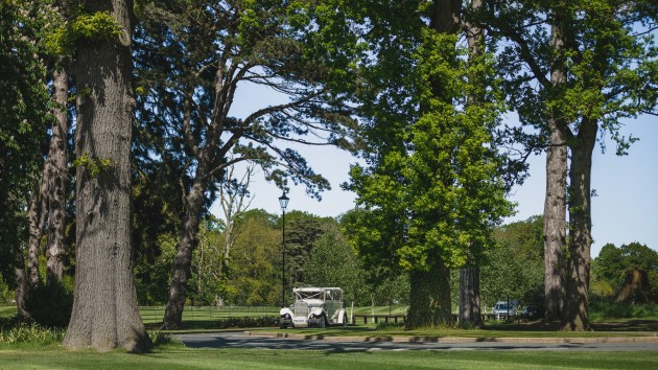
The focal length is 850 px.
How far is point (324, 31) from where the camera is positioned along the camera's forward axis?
1153 inches

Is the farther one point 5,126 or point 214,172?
point 214,172

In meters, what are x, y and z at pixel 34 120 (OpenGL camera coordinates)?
(-9.03, 1.97, -26.06)

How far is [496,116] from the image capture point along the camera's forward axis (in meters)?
29.1

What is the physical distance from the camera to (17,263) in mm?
26266

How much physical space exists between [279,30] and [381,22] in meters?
6.59

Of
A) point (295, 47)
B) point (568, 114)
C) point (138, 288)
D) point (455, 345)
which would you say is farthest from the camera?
point (138, 288)

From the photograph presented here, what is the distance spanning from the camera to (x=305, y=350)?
18797 millimetres

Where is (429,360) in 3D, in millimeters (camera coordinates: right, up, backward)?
(1797, -3119, -15133)

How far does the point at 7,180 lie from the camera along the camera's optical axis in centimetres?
2561

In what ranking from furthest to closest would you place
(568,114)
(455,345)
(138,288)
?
(138,288)
(568,114)
(455,345)

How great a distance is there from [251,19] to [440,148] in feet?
31.3

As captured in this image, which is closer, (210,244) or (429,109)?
(429,109)

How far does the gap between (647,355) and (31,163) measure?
1862 cm

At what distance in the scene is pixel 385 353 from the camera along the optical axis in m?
17.2

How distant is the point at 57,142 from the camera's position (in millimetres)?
29422

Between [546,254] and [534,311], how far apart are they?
8.82 metres

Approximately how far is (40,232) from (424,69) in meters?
19.4

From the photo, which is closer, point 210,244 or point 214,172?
point 214,172

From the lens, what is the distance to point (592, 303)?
134ft

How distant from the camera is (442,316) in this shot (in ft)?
91.8

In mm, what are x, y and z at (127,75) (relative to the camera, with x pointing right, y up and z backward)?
(-4415, 2397, -18641)

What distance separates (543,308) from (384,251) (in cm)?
1521
